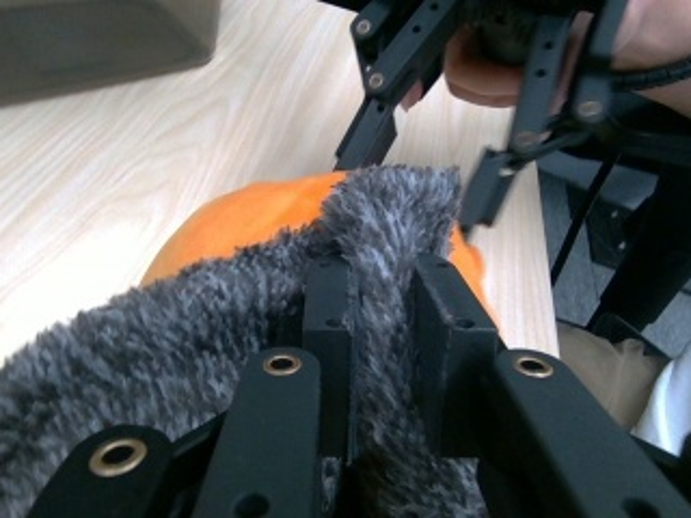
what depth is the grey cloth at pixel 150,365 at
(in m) 0.091
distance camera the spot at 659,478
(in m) 0.050
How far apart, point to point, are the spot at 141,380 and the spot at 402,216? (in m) 0.064
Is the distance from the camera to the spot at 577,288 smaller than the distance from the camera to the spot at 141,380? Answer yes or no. no
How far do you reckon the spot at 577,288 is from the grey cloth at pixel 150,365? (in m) 1.333
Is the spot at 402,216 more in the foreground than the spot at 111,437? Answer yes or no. no
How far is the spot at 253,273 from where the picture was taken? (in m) 0.097
